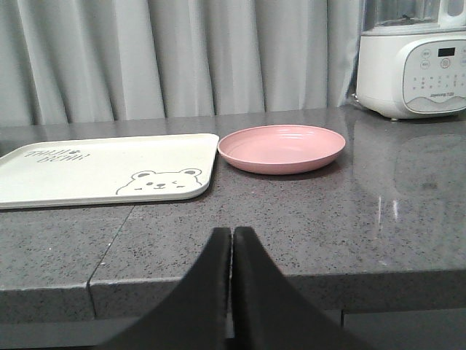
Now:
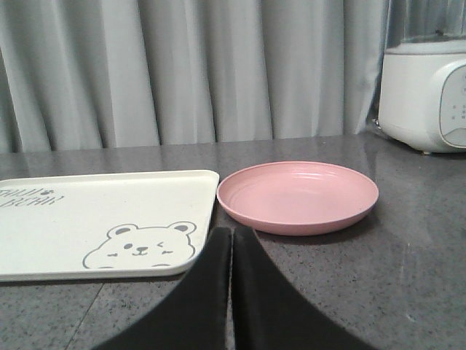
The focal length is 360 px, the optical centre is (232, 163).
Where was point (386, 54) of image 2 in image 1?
[362, 36]
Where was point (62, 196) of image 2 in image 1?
[88, 154]
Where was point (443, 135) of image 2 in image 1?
[406, 103]
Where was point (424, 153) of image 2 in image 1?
[392, 119]
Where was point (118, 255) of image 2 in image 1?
[142, 189]
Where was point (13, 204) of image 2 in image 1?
[48, 160]
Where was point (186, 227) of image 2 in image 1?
[194, 172]
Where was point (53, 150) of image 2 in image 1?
[70, 123]
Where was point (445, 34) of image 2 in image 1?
[411, 18]
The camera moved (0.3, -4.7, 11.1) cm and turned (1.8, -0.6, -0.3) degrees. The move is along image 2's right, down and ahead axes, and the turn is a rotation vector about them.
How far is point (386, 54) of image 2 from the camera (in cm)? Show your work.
Match in image 1: (362, 36)
Lens distortion: small
With the camera's turn undone = (362, 36) rotated by (-1.8, 0.6, 0.3) degrees = (366, 49)
Parallax in x = 366 − 386 = -20 px
Pixels from centre = 366 − 232 = 134 px
Depth = (focal length × move right − pixels from centre × move ahead) / parallax = (360 × 0.3 − 134 × 11.1) / (-20) = (108 − 1487.4) / (-20) = -1379.4 / (-20) = 69.0 cm
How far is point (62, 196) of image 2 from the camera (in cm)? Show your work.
Match in image 1: (88, 154)
Lens distortion: small
With the camera's turn undone = (88, 154) rotated by (-1.8, 0.6, 0.3) degrees = (92, 165)
Parallax in y = 165 − 196 = -31 px
Pixels from centre = 165 − 163 = 2 px
Depth = (focal length × move down − pixels from centre × move ahead) / parallax = (360 × (-4.7) − 2 × 11.1) / (-31) = (-1692 − 22.2) / (-31) = -1714.2 / (-31) = 55.3 cm
